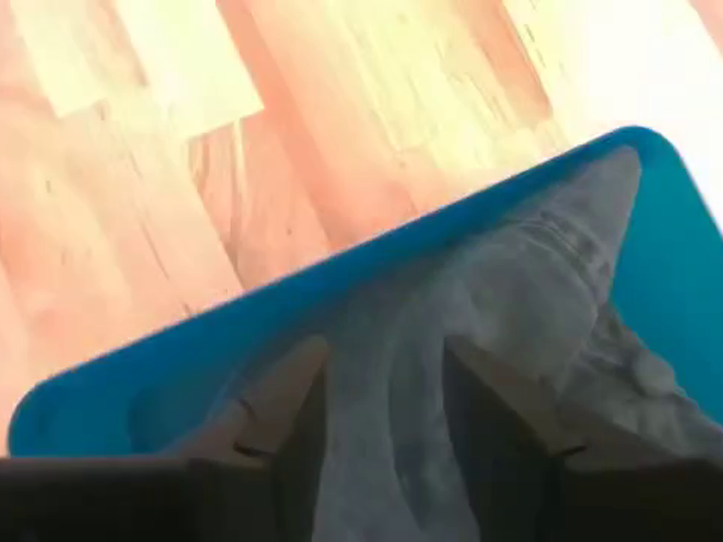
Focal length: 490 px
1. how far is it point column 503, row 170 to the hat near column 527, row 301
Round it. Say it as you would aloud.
twelve centimetres
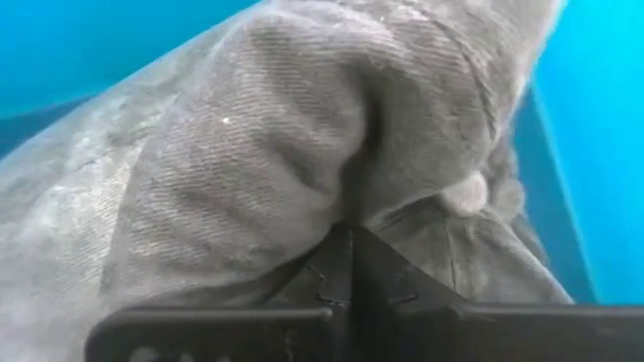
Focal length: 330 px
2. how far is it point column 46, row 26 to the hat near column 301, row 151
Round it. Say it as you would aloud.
fourteen centimetres
